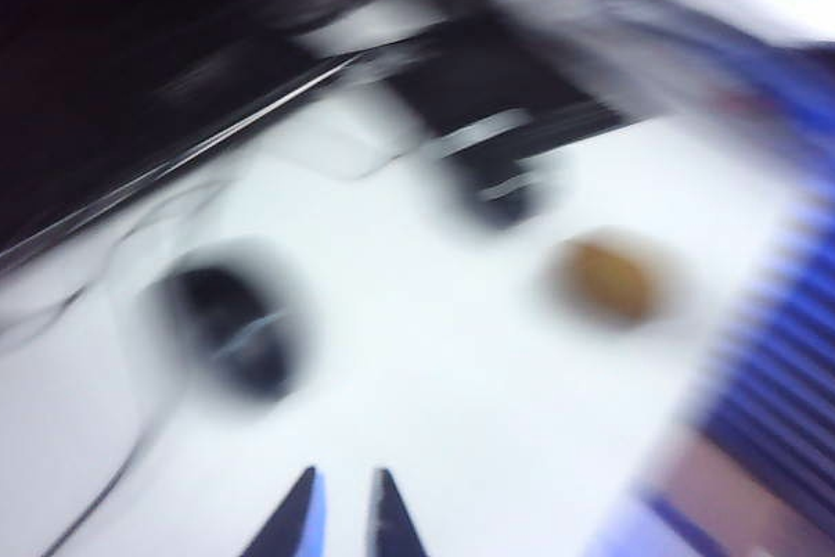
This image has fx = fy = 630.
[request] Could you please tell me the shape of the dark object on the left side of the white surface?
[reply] A rounded oval
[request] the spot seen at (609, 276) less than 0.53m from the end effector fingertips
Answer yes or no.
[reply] Yes
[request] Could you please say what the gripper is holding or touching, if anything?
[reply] The gripper does not appear to be holding anything, as there is only empty space between its tips.
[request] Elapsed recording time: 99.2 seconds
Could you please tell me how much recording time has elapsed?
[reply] The elapsed recording time is 99.2 seconds.
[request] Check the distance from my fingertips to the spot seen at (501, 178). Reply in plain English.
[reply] 0.374m, roughly.
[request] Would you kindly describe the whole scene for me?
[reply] The photo is a blurry, tilted view of a white surface with two dark rounded objects and a brownish-orange one on it. A large dark area fills the upper left, and something blue with ridges runs along the right side. The two pointed tips of a gripper show at the bottom.
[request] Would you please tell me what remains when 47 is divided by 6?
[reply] A remainder of 5
